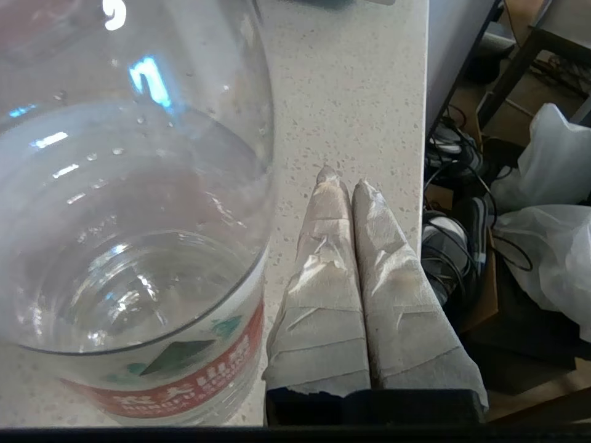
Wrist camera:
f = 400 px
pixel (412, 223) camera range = 23 centimetres.
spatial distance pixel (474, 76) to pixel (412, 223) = 163 centimetres.
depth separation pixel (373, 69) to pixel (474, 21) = 34 centimetres.
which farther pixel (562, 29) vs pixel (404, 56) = Pixel (562, 29).
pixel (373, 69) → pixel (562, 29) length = 107 centimetres.
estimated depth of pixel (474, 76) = 159 centimetres.
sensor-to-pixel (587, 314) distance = 76 centimetres.
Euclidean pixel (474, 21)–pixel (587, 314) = 61 centimetres.
